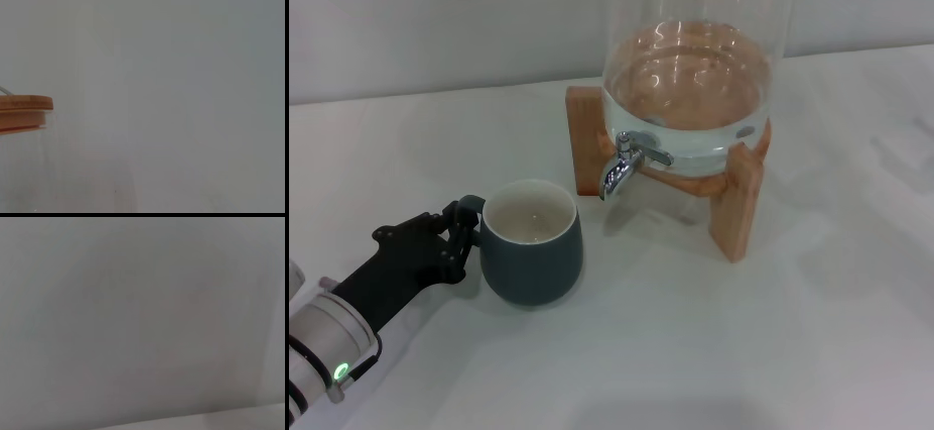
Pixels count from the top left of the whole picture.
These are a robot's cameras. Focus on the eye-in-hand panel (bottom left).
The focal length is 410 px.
estimated depth of the point at (228,363) (inches) ... 19
estimated depth of the point at (87,288) (inches) ... 15
estimated depth of the point at (50,356) (inches) ... 15
estimated depth of the point at (40,256) (inches) ... 14
estimated depth of the point at (69,399) (inches) ... 16
estimated depth of the point at (124,292) (inches) ... 16
